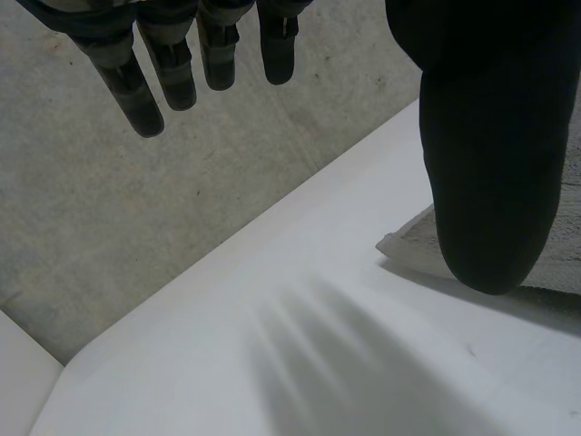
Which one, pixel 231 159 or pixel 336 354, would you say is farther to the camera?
pixel 231 159

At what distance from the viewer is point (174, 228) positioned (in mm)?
637

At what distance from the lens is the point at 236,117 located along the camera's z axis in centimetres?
64.0

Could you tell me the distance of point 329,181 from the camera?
23.46 inches

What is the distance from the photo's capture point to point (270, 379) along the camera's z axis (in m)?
0.249

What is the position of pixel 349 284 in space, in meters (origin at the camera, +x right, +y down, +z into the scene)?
(0.048, 0.053, 0.295)

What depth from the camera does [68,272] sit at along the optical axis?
59.3 centimetres

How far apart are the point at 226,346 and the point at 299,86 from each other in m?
0.506

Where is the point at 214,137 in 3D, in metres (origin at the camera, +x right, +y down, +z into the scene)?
(-0.136, -0.148, 0.633)

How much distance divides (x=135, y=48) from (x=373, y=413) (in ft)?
2.028

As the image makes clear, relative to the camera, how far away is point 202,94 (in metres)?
0.615

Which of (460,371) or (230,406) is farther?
(230,406)

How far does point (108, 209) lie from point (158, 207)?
80 millimetres

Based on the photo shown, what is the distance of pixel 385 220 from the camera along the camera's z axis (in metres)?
0.357

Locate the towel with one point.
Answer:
[413, 243]

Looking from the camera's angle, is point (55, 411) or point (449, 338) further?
point (55, 411)

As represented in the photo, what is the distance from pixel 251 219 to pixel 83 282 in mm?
307

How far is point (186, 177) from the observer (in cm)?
63.0
